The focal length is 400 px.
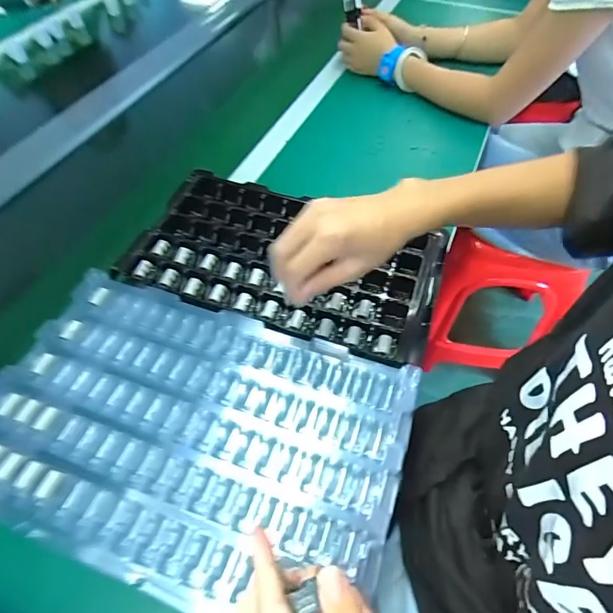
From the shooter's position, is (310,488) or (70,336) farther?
(70,336)

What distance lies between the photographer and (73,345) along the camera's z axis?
0.405 metres

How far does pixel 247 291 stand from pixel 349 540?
0.267 meters

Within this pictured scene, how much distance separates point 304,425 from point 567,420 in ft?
0.686

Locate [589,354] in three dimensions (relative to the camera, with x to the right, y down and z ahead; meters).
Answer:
(0.157, 0.027, 0.224)

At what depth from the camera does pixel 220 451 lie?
1.161ft

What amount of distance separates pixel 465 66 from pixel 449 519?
32.06 inches

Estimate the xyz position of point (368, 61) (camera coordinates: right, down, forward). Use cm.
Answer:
(12.4, -48.5, 79.9)

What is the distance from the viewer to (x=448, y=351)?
107.9cm

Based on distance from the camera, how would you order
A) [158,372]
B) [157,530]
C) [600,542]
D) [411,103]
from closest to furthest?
[600,542], [157,530], [158,372], [411,103]

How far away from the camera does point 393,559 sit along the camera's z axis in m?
0.454

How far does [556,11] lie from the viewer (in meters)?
0.514

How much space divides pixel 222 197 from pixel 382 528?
1.471ft

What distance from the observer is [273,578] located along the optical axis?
22.4 cm

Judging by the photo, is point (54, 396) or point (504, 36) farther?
point (504, 36)

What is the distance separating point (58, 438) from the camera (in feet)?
1.143

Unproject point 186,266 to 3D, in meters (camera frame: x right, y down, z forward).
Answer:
(-0.142, -0.048, 0.479)

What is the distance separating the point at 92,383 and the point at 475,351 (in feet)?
3.116

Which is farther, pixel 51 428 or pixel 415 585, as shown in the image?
pixel 415 585

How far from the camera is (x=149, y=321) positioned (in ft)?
1.392

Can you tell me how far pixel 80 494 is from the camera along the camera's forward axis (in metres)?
0.327

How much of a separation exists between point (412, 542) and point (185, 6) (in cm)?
179.4

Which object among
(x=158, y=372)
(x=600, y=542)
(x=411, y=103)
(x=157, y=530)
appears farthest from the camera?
(x=411, y=103)
